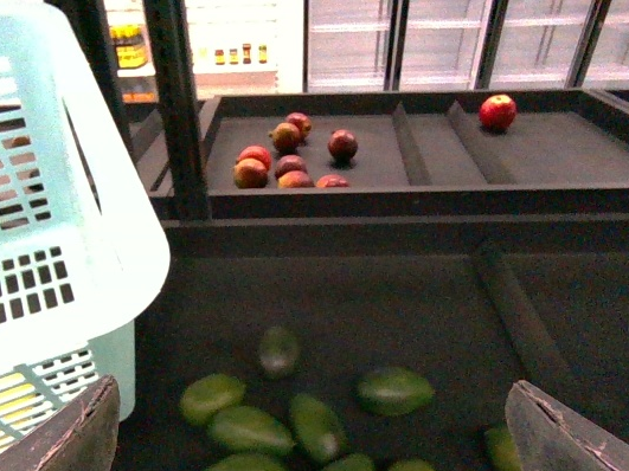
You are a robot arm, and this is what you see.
Cam-frame gripper up/down to face the black post at <161, 44> - up
fingertips to the black post at <161, 44> along approach axis - 37 cm
L/R offset from the gripper to the black post at <161, 44> - 10 cm to the left
lens-to-basket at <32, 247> distance - 43 cm
